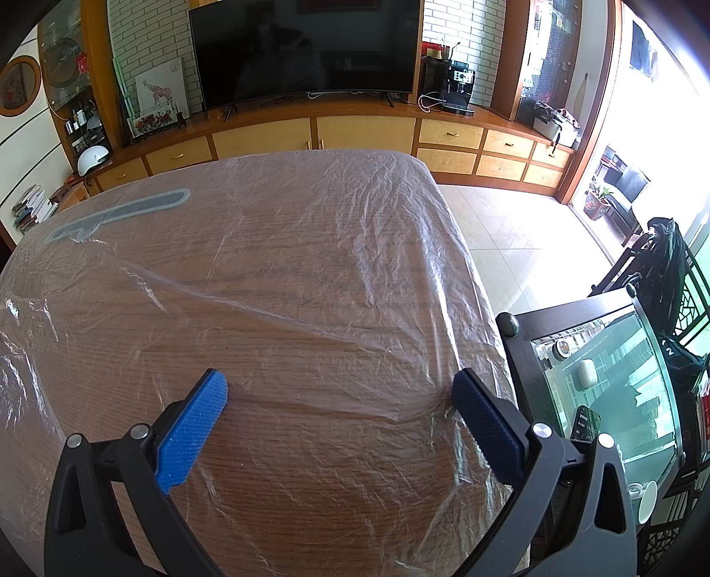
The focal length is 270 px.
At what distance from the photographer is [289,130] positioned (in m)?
1.237

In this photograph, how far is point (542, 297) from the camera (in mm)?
1096

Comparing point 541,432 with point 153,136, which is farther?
point 153,136

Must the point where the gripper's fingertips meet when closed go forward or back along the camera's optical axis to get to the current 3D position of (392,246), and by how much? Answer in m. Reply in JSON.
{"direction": "forward", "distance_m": 0.031}

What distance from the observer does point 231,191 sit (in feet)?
0.645

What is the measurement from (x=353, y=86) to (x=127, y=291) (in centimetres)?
163.8

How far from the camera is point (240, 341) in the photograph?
0.123 metres

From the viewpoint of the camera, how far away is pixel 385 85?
1.212 metres

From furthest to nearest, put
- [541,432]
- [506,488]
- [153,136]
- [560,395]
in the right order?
[153,136]
[560,395]
[506,488]
[541,432]

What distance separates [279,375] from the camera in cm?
11.3

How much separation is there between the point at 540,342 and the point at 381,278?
1.390 feet

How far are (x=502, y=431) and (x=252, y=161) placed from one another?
0.889 feet

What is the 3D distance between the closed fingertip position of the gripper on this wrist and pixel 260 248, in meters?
0.089

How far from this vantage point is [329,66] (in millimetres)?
1106

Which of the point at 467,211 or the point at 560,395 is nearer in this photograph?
the point at 560,395

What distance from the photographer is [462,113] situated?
1.267 m

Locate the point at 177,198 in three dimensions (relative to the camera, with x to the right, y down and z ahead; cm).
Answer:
(-14.6, -8.9, 19.8)

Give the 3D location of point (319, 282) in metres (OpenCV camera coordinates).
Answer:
(-0.012, -0.009, 0.144)

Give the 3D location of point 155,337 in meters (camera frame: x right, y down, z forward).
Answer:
(-0.101, 0.021, 0.122)

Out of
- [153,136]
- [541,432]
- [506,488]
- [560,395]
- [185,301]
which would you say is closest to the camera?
[541,432]

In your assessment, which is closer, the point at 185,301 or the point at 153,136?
the point at 185,301

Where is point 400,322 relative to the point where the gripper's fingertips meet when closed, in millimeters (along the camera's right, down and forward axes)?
(27, -25, 1)

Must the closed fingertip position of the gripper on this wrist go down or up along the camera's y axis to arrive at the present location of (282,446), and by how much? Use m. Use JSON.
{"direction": "down", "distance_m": 0.022}

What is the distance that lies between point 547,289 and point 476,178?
906 millimetres

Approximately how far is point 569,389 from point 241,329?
1.655ft

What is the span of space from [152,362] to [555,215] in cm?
230.7

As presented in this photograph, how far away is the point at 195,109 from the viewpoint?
4.497 feet
